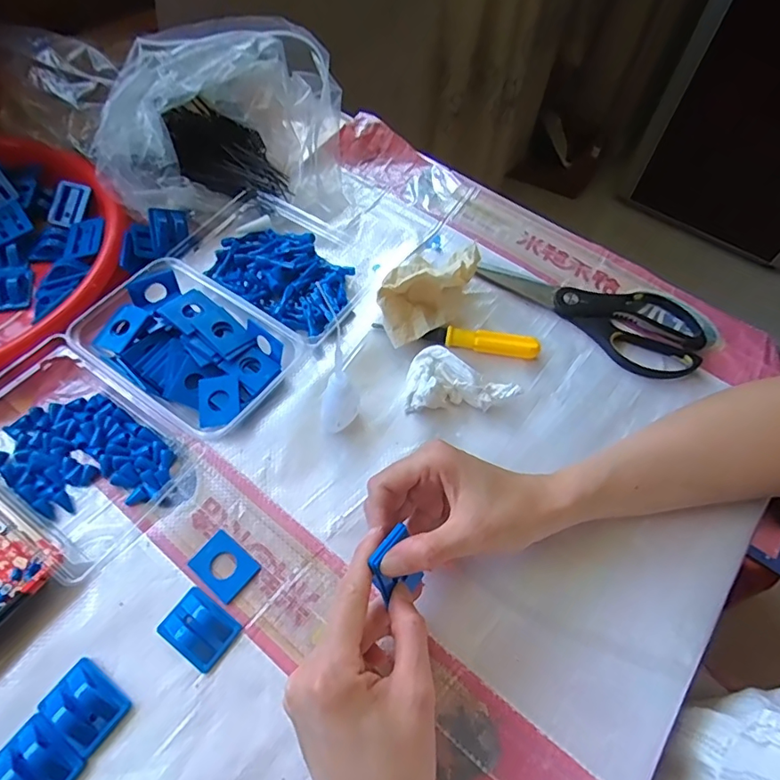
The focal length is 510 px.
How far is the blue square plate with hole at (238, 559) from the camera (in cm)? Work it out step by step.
Edges: (202, 546), (245, 586)
True span ≈ 4.0 cm
Span in pixels = √((245 − 202)² + (586 − 546)²) = 59 px
Distance = focal length × true span / span in pixels = 510 × 4.0 / 59 = 34.6 cm
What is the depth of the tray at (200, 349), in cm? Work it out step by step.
Edges: (104, 297), (266, 398)
True span ≈ 15.6 cm
Span in pixels = √((266 − 104)² + (398 − 297)²) = 191 px
Distance = focal length × true span / span in pixels = 510 × 15.6 / 191 = 41.7 cm
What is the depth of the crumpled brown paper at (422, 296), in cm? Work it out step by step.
Edges: (380, 308), (480, 257)
True span ≈ 9.9 cm
Span in pixels = √((480 − 380)² + (308 − 257)²) = 112 px
Distance = focal length × true span / span in pixels = 510 × 9.9 / 112 = 45.1 cm
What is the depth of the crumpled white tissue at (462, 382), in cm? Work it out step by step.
Edges: (404, 394), (521, 391)
True span ≈ 9.5 cm
Span in pixels = √((521 − 404)² + (394 − 391)²) = 117 px
Distance = focal length × true span / span in pixels = 510 × 9.5 / 117 = 41.4 cm
